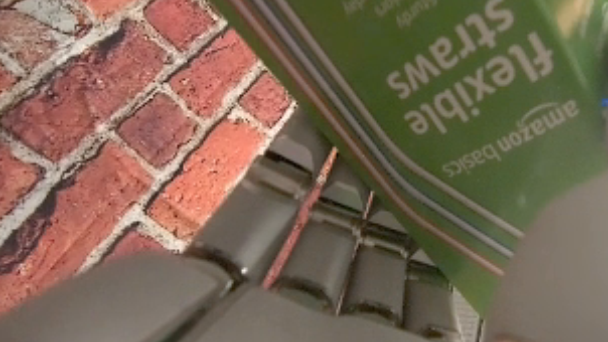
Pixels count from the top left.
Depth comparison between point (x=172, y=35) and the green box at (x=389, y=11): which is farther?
Point (x=172, y=35).
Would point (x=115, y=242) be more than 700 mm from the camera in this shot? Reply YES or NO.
NO.
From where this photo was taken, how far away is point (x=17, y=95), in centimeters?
51.7 cm.
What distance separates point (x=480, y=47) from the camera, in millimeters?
86 mm.
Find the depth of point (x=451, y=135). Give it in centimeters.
9.9 cm.
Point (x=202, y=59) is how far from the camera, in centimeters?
65.4 cm.
